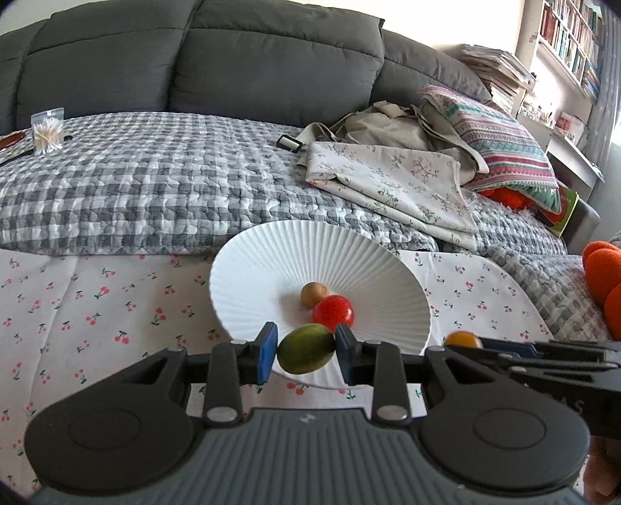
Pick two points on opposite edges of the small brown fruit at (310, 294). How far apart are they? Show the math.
True size ≈ 2.9 cm
Edges: (301, 303), (323, 284)
Size in pixels = √((323 − 301)² + (303 − 284)²) = 29 px
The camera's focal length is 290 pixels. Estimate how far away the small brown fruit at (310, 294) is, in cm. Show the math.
Distance from the camera = focal length × true size ÷ size in pixels = 290 × 2.9 ÷ 29 = 29.0 cm
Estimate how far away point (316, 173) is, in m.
0.389
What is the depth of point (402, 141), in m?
0.572
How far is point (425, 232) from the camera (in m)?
0.414
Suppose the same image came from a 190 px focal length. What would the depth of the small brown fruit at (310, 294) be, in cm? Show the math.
Distance from the camera = focal length × true size ÷ size in pixels = 190 × 2.9 ÷ 29 = 19.0 cm
